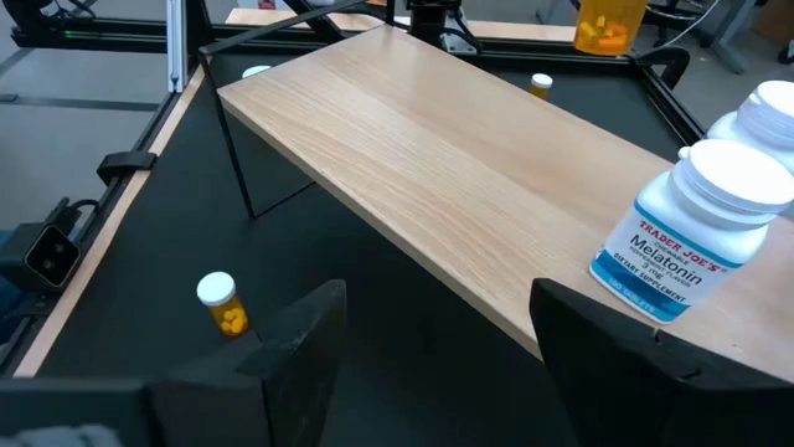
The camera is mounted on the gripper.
To line the gripper up with the orange bottle located at (611, 18), it should move 135 mm right and 93 mm up.
Ignoring sideways offset, the white cap located at (216, 284) is ahead of the fingertips along the gripper's pointing direction by 169 mm.
To point straight at the white bottle located at (759, 126), the robot's hand shifts in its camera picture up.
Compared with the jaws, the white cap located at (216, 284) is off to the left.
In this image, the white bottle located at (759, 126) sits on the gripper's right.
In the gripper's forward direction, the gap from the tips to the orange bottle located at (611, 18) measures 211 mm.
